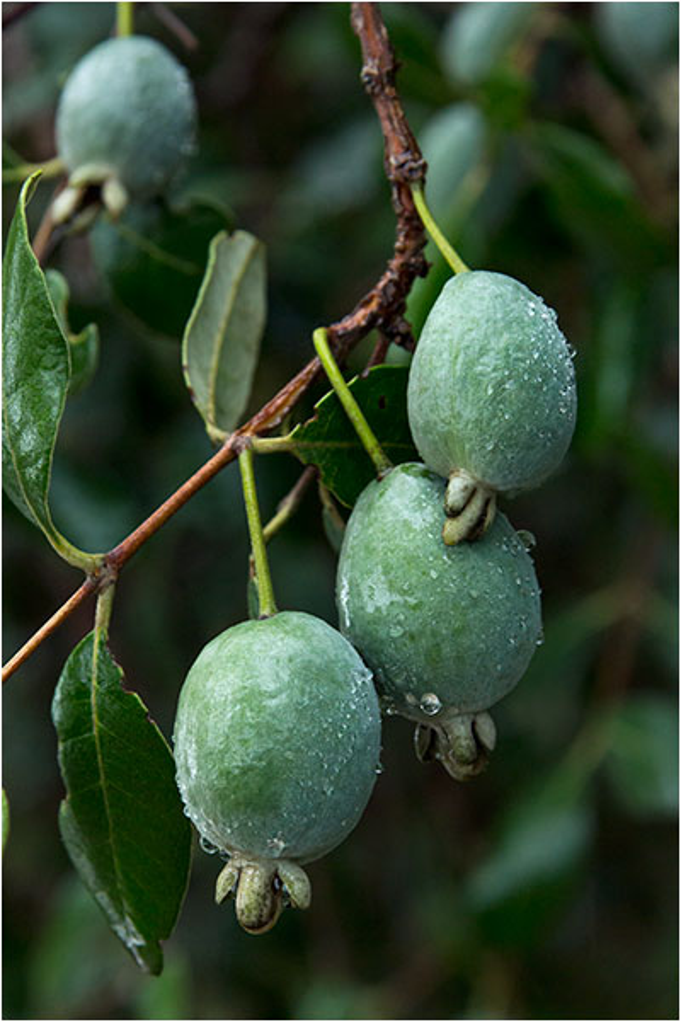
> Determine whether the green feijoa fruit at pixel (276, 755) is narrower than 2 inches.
Yes
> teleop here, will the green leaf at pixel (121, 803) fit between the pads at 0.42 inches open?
No
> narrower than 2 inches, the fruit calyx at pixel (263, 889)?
Yes
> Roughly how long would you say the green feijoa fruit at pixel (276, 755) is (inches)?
2
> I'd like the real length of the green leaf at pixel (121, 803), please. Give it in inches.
3
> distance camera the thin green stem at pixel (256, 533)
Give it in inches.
15
